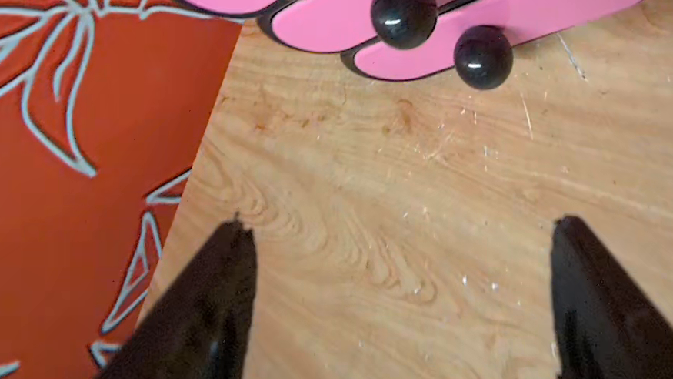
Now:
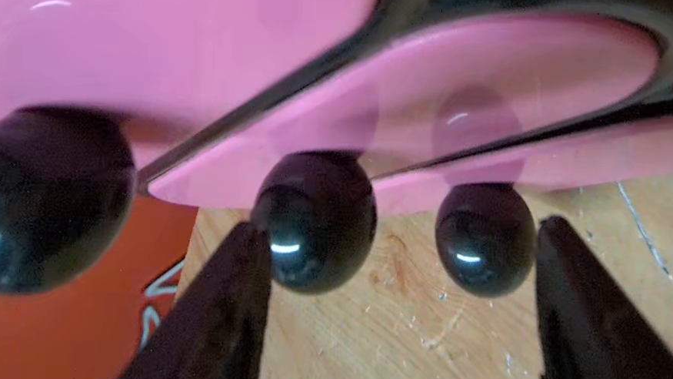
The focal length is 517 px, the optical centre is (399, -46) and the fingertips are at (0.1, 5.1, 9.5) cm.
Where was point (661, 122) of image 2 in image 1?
out of view
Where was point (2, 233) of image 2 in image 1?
out of view
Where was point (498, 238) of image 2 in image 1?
[491, 55]
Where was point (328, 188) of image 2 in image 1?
out of view
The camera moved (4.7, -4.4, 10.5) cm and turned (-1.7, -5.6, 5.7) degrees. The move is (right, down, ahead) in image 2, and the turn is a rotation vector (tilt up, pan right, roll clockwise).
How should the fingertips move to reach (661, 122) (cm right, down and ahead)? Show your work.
In image 1: out of view, so can't triangulate
Depth ≈ 10.1 cm
Right of the camera ≈ 5.1 cm
Down from the camera ≈ 3.1 cm
From the fingertips = (right, down, depth) - fingertips = (5.1, 3.1, 10.1) - (0.1, 5.1, 9.5) = (5.0, -2.0, 0.6) cm
If I closed now, would that point be between the fingertips? no
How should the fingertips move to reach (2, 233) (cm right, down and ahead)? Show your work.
In image 1: out of view, so can't triangulate
Depth ≈ 8.5 cm
Right of the camera ≈ -6.6 cm
Down from the camera ≈ 4.3 cm
From the fingertips = (right, down, depth) - fingertips = (-6.6, 4.3, 8.5) - (0.1, 5.1, 9.5) = (-6.7, -0.8, -1.0) cm
If I closed now, would that point be between the fingertips? no
